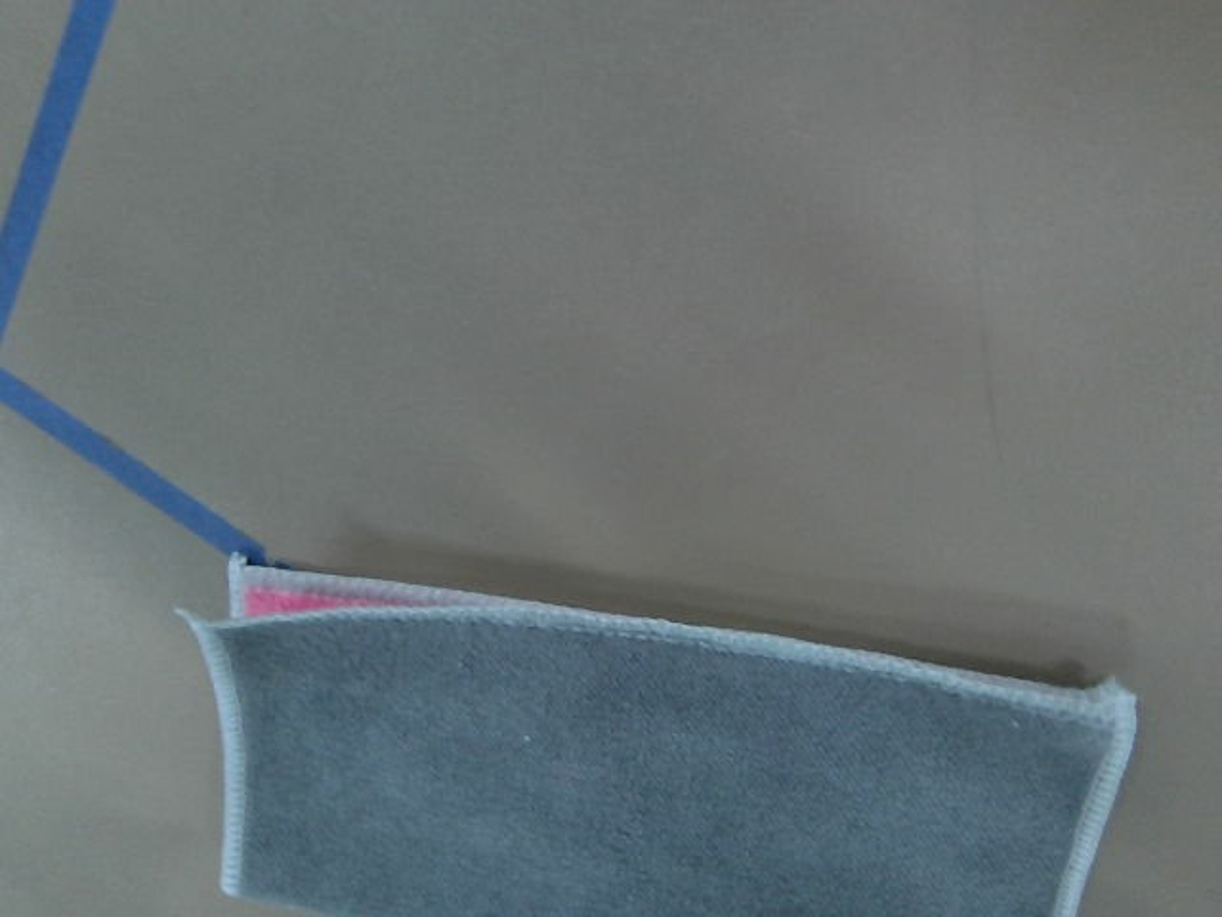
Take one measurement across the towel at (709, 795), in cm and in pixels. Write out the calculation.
True size ≈ 25.5 cm
Opposite edges: (222, 727), (1095, 850)
Size in pixels = √((1095 − 222)² + (850 − 727)²) = 882 px
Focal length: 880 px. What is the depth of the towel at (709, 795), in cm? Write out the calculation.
Depth = focal length × true size / size in pixels = 880 × 25.5 / 882 = 25.4 cm
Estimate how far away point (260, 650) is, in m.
0.26
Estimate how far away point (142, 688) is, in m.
0.28
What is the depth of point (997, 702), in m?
0.23
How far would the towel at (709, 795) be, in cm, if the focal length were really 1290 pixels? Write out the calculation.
Depth = focal length × true size / size in pixels = 1290 × 25.5 / 882 = 37.3 cm
